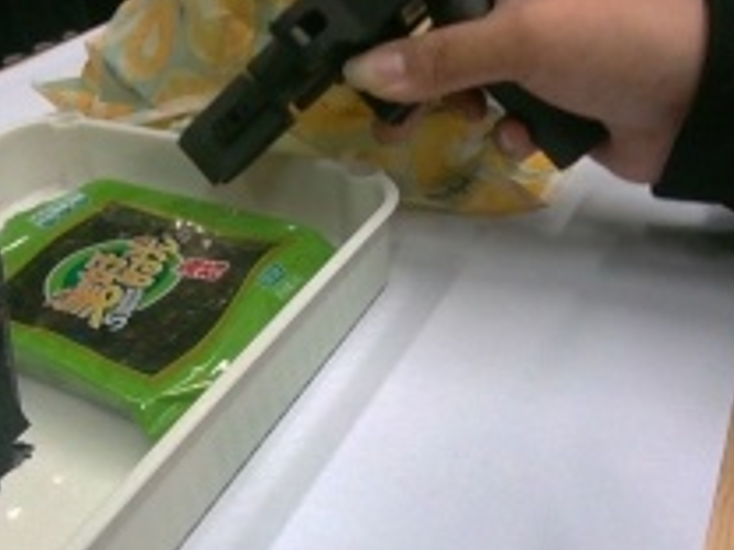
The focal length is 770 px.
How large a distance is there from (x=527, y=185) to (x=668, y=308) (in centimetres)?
9.4

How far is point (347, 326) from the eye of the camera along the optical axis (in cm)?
27.3

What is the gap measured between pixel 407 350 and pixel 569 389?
56 mm

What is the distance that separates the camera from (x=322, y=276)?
0.25 m

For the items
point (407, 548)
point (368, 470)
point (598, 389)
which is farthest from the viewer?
point (598, 389)

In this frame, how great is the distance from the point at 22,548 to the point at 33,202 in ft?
0.67

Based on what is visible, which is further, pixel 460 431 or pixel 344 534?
pixel 460 431

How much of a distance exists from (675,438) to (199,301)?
0.515ft

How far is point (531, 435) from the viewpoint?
0.782ft

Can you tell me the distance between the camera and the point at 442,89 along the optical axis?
26.1 centimetres

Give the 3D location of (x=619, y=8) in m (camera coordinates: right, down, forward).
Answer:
(0.078, -0.083, 0.241)

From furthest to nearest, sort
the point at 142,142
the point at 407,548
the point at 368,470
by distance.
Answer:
the point at 142,142 > the point at 368,470 > the point at 407,548

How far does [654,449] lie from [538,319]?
0.218 feet

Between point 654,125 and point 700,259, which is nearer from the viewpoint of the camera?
point 654,125

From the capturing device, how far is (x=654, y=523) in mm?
212

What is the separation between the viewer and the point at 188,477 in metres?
0.20

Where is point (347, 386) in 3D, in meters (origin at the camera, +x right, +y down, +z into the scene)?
(-0.007, 0.037, 0.260)

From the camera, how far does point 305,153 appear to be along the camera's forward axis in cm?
32.4

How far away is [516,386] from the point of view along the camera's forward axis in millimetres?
256

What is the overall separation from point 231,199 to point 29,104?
23.1 cm

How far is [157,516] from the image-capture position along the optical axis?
0.19 metres

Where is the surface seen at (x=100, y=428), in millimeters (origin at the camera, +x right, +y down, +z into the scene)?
(-87, 50, 246)

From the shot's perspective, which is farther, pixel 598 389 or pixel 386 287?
pixel 386 287
